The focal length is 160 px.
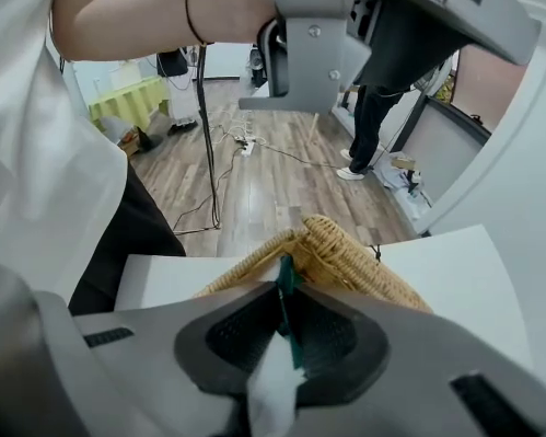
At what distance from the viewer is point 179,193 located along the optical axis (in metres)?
1.415

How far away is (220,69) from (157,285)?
4.521 meters

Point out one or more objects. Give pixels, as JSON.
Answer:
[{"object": "tissue", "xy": [270, 394]}, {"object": "basket", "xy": [356, 256]}, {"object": "pack", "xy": [287, 277]}]

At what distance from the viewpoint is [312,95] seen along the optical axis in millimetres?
89

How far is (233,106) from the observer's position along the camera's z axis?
7.905ft

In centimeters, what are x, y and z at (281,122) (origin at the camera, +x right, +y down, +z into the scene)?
(11.3, -138.5, 212.6)

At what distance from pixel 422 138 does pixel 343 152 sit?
35.34 inches

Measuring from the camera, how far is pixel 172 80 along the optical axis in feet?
4.543

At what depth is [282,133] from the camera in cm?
196.2

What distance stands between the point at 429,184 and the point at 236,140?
219.1 cm

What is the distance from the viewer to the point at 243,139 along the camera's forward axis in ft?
6.088

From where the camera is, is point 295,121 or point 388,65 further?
point 295,121

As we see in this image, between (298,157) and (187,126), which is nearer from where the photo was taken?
(298,157)

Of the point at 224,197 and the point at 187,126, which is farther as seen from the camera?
the point at 187,126

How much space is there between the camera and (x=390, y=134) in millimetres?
1587

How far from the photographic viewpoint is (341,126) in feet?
7.034

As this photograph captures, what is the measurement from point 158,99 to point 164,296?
2.402 meters

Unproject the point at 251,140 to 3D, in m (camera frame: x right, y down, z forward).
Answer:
(-0.274, -0.929, 1.838)
